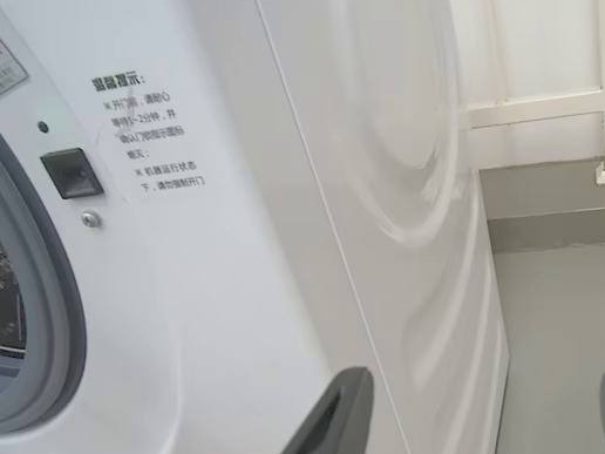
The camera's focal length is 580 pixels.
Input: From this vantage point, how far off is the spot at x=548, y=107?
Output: 1.005 meters
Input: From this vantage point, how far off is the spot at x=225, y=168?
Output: 0.257 meters
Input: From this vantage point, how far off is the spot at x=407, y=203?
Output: 0.427 meters
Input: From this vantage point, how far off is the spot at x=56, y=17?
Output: 0.254 meters
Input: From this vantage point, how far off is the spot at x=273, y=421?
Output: 0.323 meters
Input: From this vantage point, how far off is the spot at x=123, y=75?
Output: 0.254 meters
